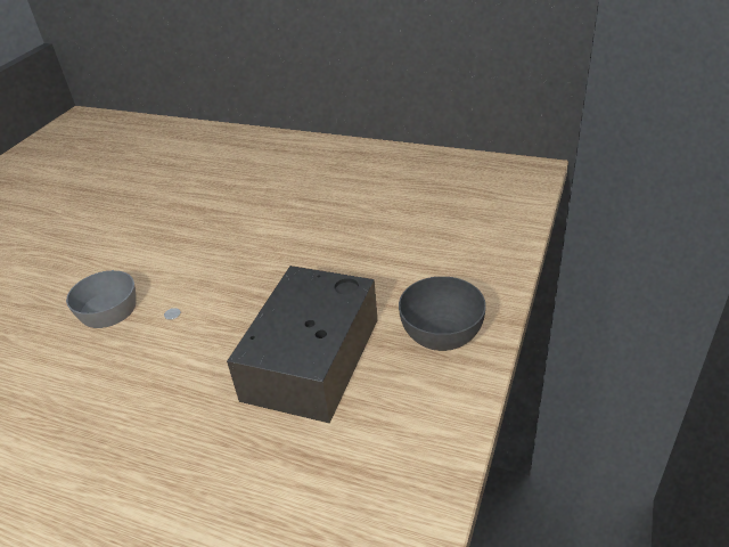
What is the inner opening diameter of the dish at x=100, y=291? 8.1 cm
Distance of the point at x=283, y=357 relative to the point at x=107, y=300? 32.2 cm
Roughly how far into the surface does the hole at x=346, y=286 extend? 0.6 cm
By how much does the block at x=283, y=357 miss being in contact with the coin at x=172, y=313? 13.9 cm
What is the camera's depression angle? 39°
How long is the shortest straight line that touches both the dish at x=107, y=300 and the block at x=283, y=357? 19.7 cm
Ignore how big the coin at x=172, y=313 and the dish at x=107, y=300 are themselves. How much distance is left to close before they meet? 4.3 cm
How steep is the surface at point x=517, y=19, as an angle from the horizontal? 90°
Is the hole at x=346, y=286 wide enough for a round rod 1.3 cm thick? yes
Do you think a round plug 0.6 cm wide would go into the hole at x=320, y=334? yes
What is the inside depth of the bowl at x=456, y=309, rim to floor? 4.8 cm
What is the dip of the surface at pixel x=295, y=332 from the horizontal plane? 0°
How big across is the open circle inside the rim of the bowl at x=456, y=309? 9.4 cm
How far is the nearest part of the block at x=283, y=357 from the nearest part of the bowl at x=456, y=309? 3.3 cm
